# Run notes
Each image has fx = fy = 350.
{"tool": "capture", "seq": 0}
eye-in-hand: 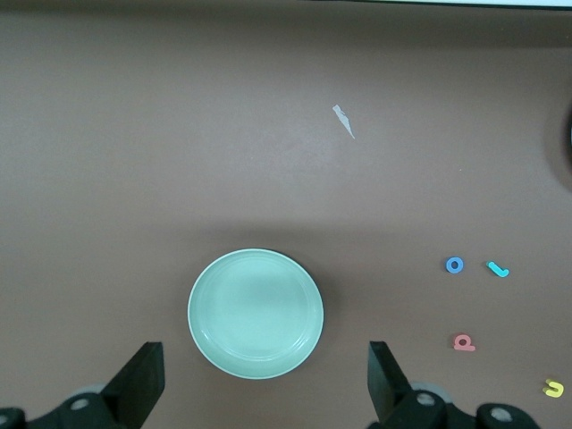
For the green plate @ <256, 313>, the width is 198 millimetres.
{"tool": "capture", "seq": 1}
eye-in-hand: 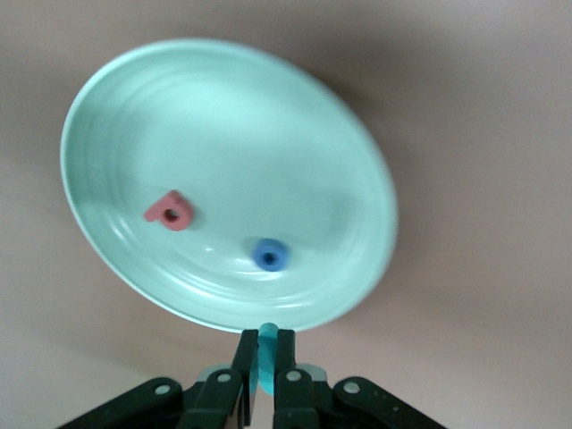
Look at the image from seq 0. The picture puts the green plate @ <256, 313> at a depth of 523 millimetres.
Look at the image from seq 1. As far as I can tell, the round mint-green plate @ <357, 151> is 178 millimetres from the camera.
